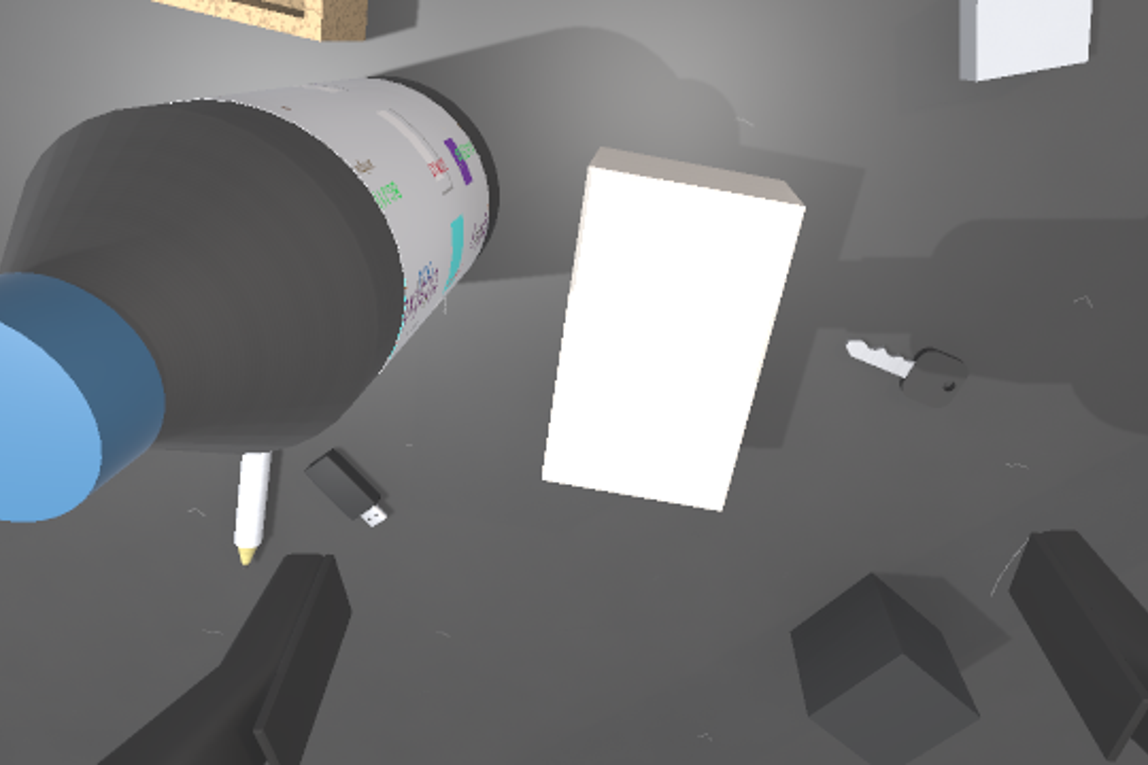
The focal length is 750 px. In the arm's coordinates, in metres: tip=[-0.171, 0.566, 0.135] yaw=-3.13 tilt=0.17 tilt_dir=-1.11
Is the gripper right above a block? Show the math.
Block: at (666, 326)
Spot straight below the gripper: (675, 343)
Gap right in the picture ~ -0.003 m
Gap up in the picture ~ 0.006 m
Picture right, in the arm's axes = (cos(yaw), sin(yaw)) = (cos(-3.13), sin(-3.13)) = (-1.000, -0.012)
Picture up, in the arm's axes = (-sin(yaw), cos(yaw)) = (0.012, -1.000)
Move = gap right * picture right + gap up * picture up = -0.003 * (-1.000, -0.012) + 0.006 * (0.012, -1.000) = (0.003, -0.006) m
New position = tip + move = (-0.171, 0.566) + (0.003, -0.006) = (-0.168, 0.560) m
Length of the move = sqrt(0.003**2 + (-0.006)**2) = 0.007 m
Lined up (within 0.02 m)? 0.007 < 0.02, so yes
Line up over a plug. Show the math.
Plug: at (345, 487)
Spot straight below the gripper: (675, 343)
Gap right in the picture ~ -0.120 m
Gap up in the picture ~ -0.071 m
Picture right, in the arm's axes = (cos(yaw), sin(yaw)) = (cos(-3.13), sin(-3.13)) = (-1.000, -0.012)
Picture up, in the arm's axes = (-sin(yaw), cos(yaw)) = (0.012, -1.000)
Move = gap right * picture right + gap up * picture up = -0.120 * (-1.000, -0.012) + (-0.071) * (0.012, -1.000) = (0.119, 0.072) m
New position = tip + move = (-0.171, 0.566) + (0.119, 0.072) = (-0.052, 0.638) m
Length of the move = sqrt(0.119**2 + 0.072**2) = 0.139 m
Lined up before the move (within 0.02 m)? 0.139 >= 0.02, so no
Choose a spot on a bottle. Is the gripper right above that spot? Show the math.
Bottle: at (207, 283)
Spot straight below the gripper: (675, 343)
Gap right in the picture ~ -0.070 m
Gap up in the picture ~ 0.046 m
Picture right, in the arm's axes = (cos(yaw), sin(yaw)) = (cos(-3.13), sin(-3.13)) = (-1.000, -0.012)
Picture up, in the arm's axes = (-sin(yaw), cos(yaw)) = (0.012, -1.000)
Move = gap right * picture right + gap up * picture up = -0.070 * (-1.000, -0.012) + 0.046 * (0.012, -1.000) = (0.071, -0.045) m
New position = tip + move = (-0.171, 0.566) + (0.071, -0.045) = (-0.100, 0.521) m
Length of the move = sqrt(0.071**2 + (-0.045)**2) = 0.084 m
Lined up (within 0.02 m)? 0.084 >= 0.02, so no
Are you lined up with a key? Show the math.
Key: at (917, 372)
Spot straight below the gripper: (675, 343)
Gap right in the picture ~ 0.081 m
Gap up in the picture ~ -0.025 m
Picture right, in the arm's axes = (cos(yaw), sin(yaw)) = (cos(-3.13), sin(-3.13)) = (-1.000, -0.012)
Picture up, in the arm's axes = (-sin(yaw), cos(yaw)) = (0.012, -1.000)
Move = gap right * picture right + gap up * picture up = 0.081 * (-1.000, -0.012) + (-0.025) * (0.012, -1.000) = (-0.081, 0.024) m
New position = tip + move = (-0.171, 0.566) + (-0.081, 0.024) = (-0.252, 0.590) m
Length of the move = sqrt((-0.081)**2 + 0.024**2) = 0.084 m
Lined up (within 0.02 m)? 0.084 >= 0.02, so no
